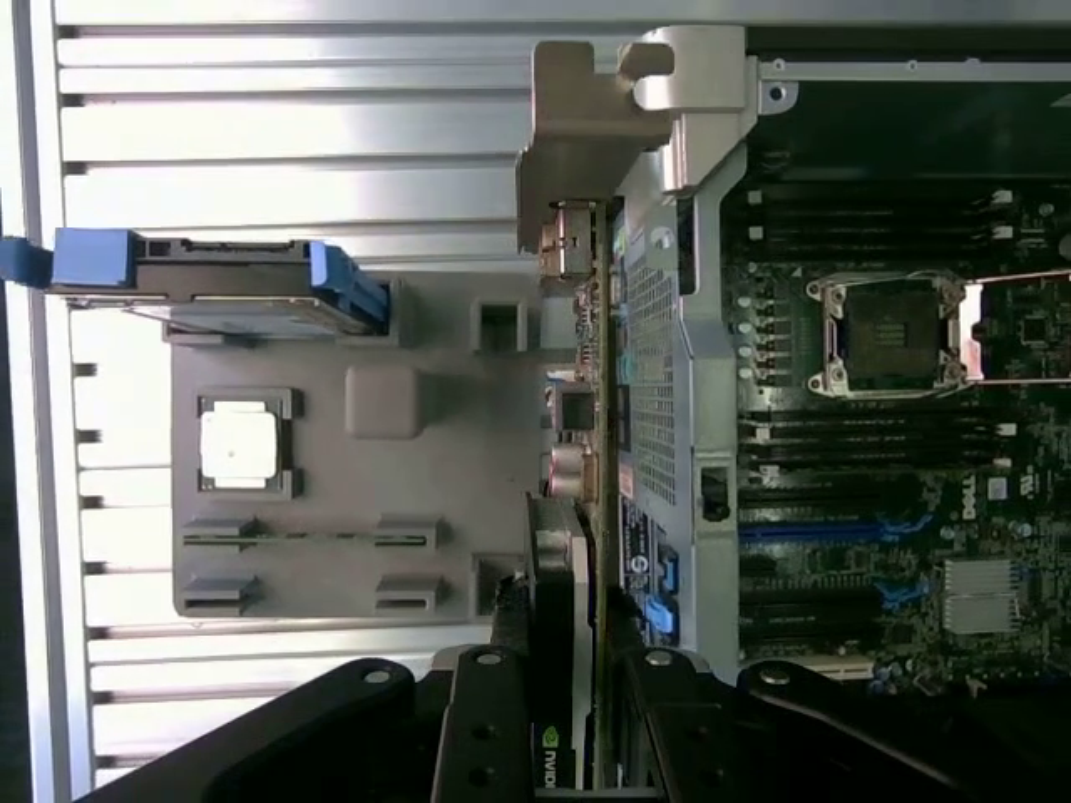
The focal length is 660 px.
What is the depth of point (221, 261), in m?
0.243
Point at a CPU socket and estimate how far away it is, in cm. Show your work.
Pixel: (891, 325)
Edge pixels: (824, 336), (958, 334)
Size in pixels = sqrt((958 - 824)^2 + (336 - 334)^2) = 134 px
Real size ≈ 8.1 cm
Distance from the camera = focal length * real size / size in pixels = 660 * 8.1 / 134 = 39.9 cm
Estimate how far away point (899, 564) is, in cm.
39.7
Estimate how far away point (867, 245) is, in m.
0.389
